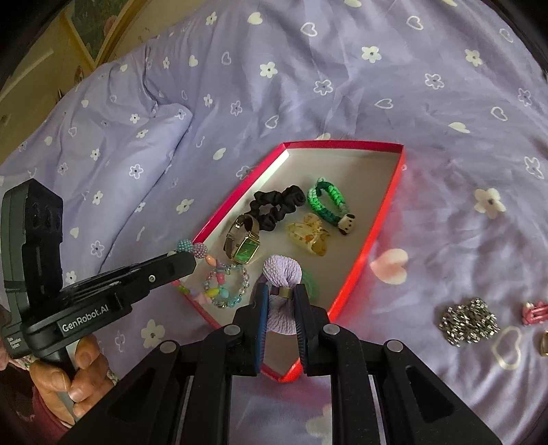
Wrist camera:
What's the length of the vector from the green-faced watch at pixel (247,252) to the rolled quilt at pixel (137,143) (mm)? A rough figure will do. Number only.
556
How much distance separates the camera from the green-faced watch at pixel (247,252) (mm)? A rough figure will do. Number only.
239
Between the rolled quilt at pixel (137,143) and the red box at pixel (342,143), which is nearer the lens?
red box
